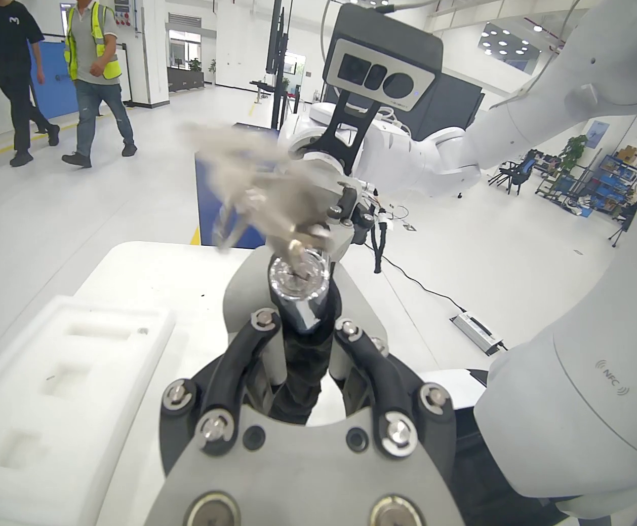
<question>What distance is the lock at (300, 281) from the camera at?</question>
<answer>9.6 centimetres</answer>
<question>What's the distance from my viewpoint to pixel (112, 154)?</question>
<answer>255.1 centimetres</answer>
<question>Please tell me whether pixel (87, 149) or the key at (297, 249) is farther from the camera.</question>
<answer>pixel (87, 149)</answer>
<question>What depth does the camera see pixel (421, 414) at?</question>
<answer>6.6 centimetres</answer>
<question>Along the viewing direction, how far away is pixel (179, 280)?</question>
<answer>52.1 centimetres</answer>
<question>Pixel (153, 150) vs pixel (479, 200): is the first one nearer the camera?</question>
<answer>yes</answer>
